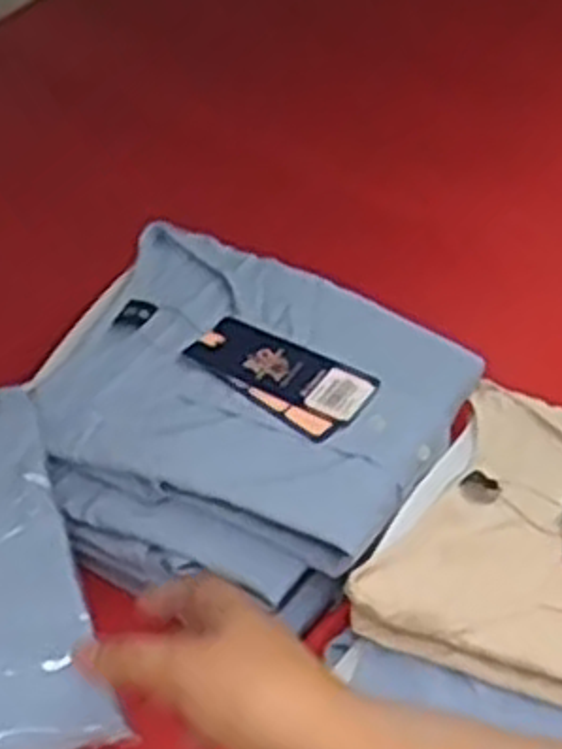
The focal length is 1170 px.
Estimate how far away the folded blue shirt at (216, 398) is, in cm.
74.9
